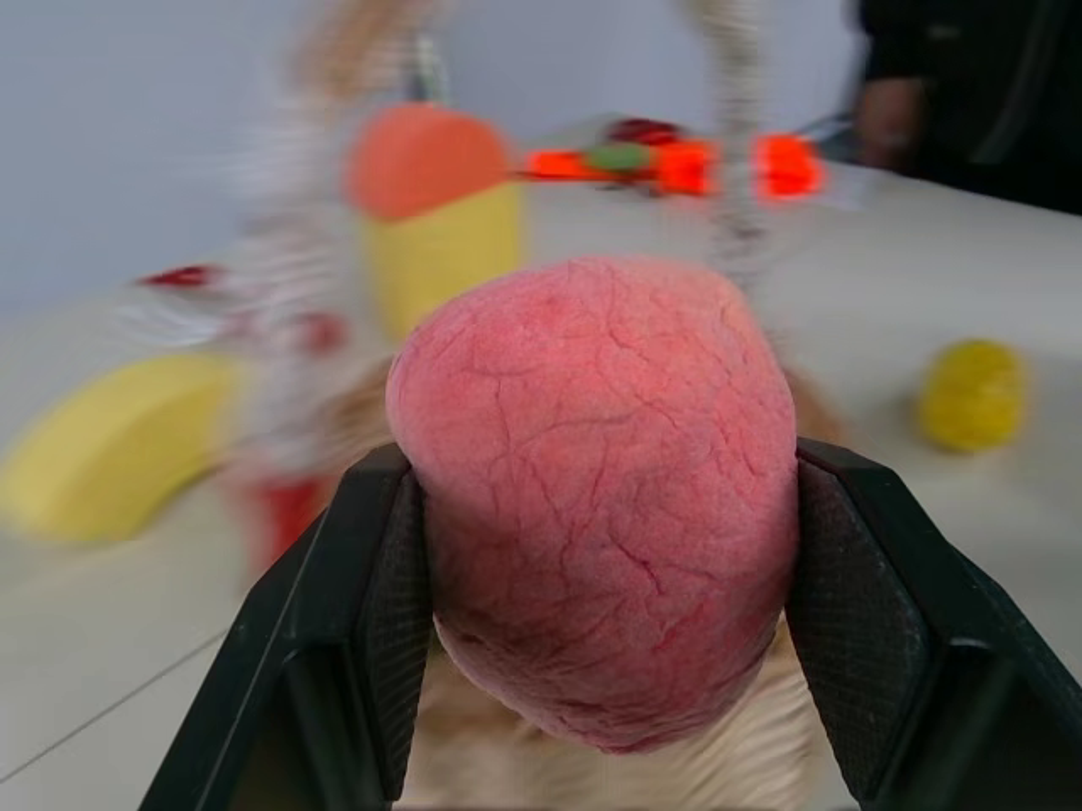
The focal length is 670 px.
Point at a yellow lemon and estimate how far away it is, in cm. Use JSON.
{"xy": [972, 392], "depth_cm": 32.9}
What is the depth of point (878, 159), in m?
0.82
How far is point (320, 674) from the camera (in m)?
0.06
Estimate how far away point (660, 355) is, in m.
0.08
